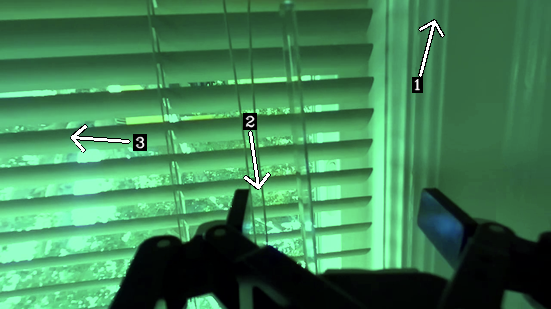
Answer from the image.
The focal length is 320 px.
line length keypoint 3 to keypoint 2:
4.6 in
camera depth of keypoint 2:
8.4 in
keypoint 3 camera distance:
7.5 in
